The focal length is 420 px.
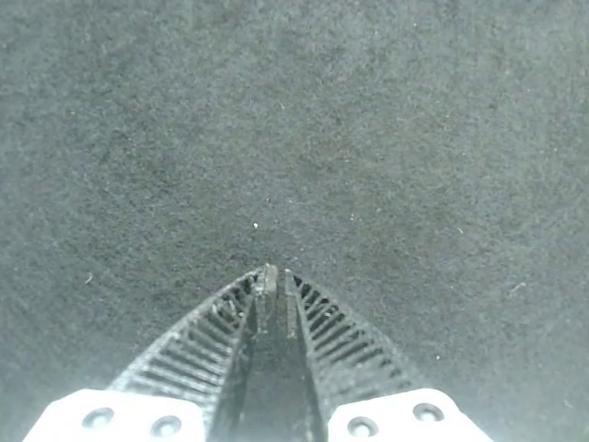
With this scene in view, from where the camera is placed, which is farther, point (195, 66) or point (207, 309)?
point (195, 66)

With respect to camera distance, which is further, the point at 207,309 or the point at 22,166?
the point at 22,166

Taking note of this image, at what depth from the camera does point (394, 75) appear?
0.464 ft

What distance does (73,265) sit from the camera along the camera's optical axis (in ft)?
0.474

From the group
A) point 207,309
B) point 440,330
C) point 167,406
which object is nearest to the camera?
point 167,406

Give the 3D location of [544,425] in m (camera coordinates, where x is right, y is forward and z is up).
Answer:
(0.076, 0.124, -0.063)

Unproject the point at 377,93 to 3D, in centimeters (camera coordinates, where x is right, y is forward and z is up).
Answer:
(3.0, 14.1, 4.1)

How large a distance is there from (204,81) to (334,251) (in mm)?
75

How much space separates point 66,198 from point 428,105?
5.06 inches

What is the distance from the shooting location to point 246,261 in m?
0.139

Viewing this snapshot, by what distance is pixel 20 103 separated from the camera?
154 millimetres

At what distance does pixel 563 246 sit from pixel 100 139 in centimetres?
15.7

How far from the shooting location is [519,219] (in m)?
0.132

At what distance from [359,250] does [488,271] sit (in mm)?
40

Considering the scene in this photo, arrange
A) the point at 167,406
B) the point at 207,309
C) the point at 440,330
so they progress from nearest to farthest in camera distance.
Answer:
the point at 167,406 → the point at 207,309 → the point at 440,330

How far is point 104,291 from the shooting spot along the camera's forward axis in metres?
0.142

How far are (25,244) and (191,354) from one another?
9.2cm

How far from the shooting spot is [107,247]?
0.472 ft

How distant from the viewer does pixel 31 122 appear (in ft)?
0.501

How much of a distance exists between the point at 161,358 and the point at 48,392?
3.09 inches

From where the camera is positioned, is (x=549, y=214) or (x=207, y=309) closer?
(x=207, y=309)

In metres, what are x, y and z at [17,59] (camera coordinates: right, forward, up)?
(-0.102, 0.157, 0.058)

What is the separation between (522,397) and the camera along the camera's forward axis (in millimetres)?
126
